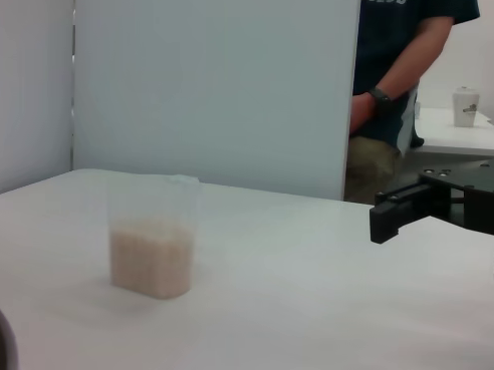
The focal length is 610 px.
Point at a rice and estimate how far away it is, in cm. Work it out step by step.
Position in the image: (151, 260)
Edge pixels: (110, 259), (192, 259)
Size in pixels = 192 - 110 = 82 px
Physical size ≈ 6.0 cm
Distance = focal length * physical size / size in pixels = 610 * 6.0 / 82 = 44.6 cm
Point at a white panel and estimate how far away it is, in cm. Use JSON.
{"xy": [216, 40], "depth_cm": 79.6}
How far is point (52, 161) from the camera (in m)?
0.844
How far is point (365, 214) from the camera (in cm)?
68.5
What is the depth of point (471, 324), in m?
0.415
